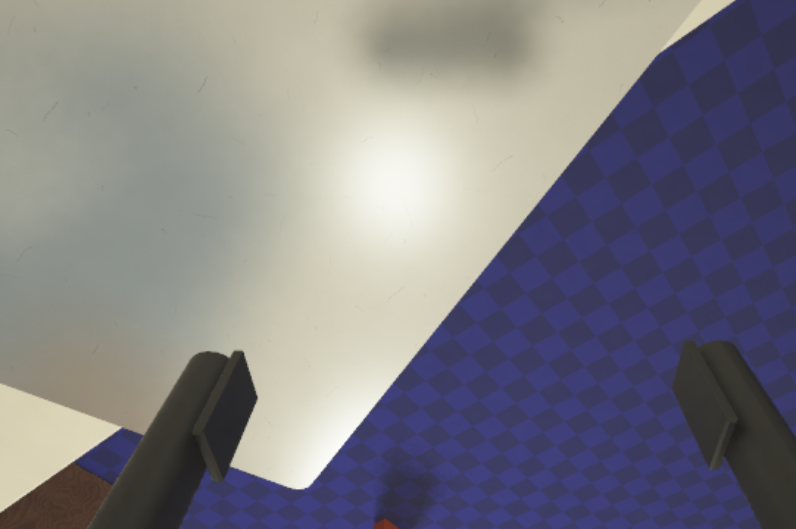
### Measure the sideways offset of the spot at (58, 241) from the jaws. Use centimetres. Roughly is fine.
left 20 cm

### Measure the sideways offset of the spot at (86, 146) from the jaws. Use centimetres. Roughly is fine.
left 16 cm

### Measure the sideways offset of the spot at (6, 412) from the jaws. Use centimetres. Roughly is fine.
left 27 cm

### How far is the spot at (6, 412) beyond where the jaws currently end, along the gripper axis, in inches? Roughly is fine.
6 in

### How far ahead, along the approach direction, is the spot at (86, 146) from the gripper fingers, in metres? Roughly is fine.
0.16 m

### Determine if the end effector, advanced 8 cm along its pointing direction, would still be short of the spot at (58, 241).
yes

